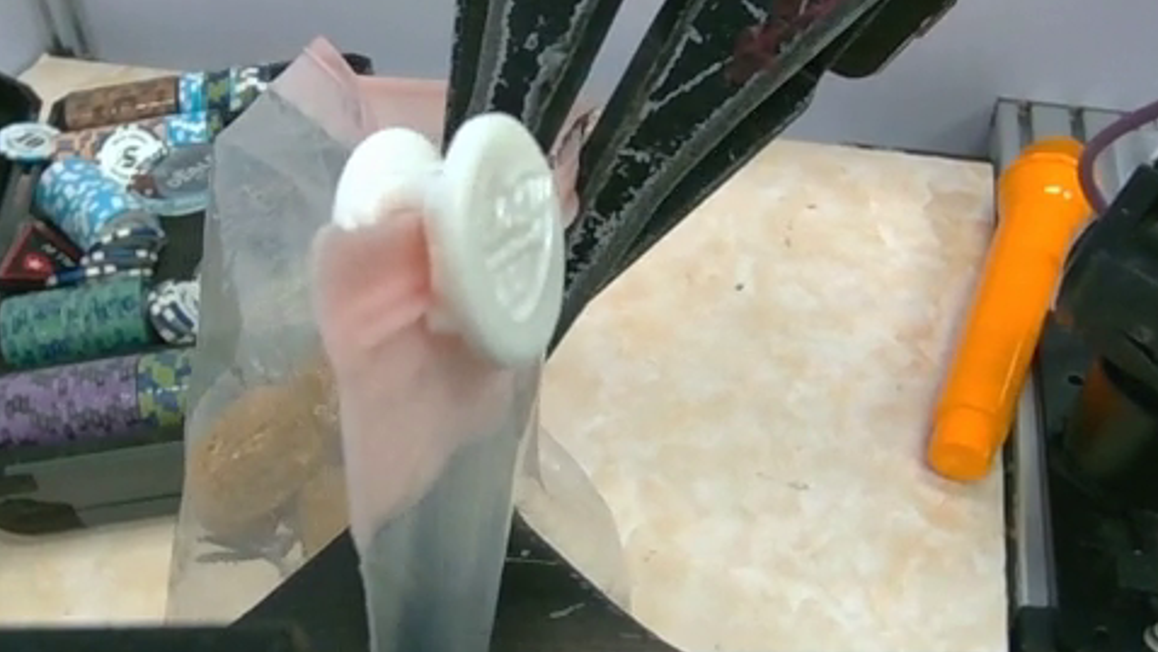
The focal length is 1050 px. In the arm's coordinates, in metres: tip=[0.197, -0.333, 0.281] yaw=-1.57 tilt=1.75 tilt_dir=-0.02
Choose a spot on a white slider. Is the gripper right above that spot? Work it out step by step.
White slider: at (485, 168)
Going straight down, the gripper lands: below the image
Offset right in the image ≈ 0.011 m
Offset up in the image ≈ -0.037 m (as if seen from straight overhead; perspective puts the point's pixel above the landing spot)
Image right, in the arm's axes = (cos(yaw), sin(yaw)) = (cos(-1.57), sin(-1.57)) = (0.001, -1.000)
Image up, in the arm's axes = (-sin(yaw), cos(yaw)) = (1.000, 0.001)
Move = offset right × image right + offset up × image up = 0.011 × (0.001, -1.000) + (-0.037) × (1.000, 0.001) = (-0.037, -0.011) m
New position = tip + move = (0.197, -0.333) + (-0.037, -0.011) = (0.160, -0.344) m
Distance to move = √((-0.037)² + (-0.011)²) = 0.039 m
Lined up (within 0.02 m)? 0.039 ≥ 0.02, so no
